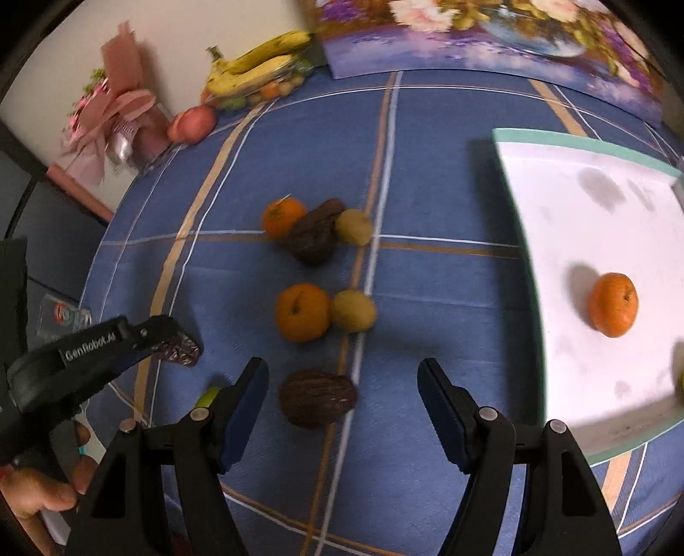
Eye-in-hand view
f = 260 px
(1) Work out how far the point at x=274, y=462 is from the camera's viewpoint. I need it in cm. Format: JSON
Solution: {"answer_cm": 15.1}
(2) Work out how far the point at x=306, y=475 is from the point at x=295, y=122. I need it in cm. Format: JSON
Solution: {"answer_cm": 36.5}
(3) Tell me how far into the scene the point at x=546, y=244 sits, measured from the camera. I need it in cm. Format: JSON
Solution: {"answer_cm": 13.9}
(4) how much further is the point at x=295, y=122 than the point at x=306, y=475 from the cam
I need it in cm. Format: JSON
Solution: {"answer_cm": 13.6}
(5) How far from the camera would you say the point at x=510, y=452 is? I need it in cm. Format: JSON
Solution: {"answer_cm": 4.9}
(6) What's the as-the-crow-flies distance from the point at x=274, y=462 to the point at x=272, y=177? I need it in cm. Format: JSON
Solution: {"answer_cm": 26.0}
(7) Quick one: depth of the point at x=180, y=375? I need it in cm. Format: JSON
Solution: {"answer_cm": 20.4}
